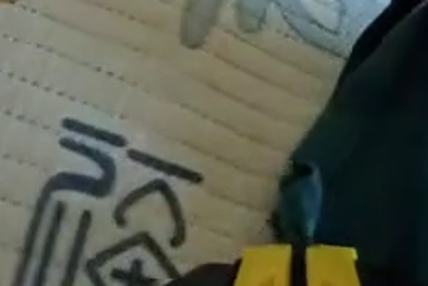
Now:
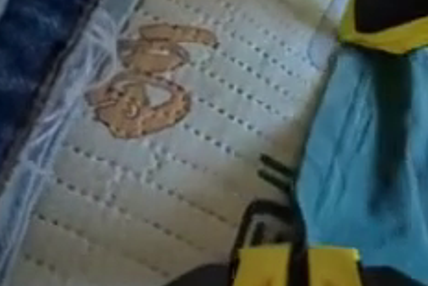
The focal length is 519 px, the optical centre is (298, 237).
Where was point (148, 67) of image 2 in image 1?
out of view
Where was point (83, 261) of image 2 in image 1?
out of view
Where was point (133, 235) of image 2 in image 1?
out of view
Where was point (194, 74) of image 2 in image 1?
out of view
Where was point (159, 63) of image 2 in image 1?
out of view
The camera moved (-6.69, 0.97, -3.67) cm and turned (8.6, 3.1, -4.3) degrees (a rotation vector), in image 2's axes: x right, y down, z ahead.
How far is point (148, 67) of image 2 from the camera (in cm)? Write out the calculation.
Same point in image 1: out of view, so can't triangulate
Depth ≈ 17.7 cm
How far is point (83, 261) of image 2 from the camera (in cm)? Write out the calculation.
Same point in image 1: out of view, so can't triangulate
Depth ≈ 14.9 cm
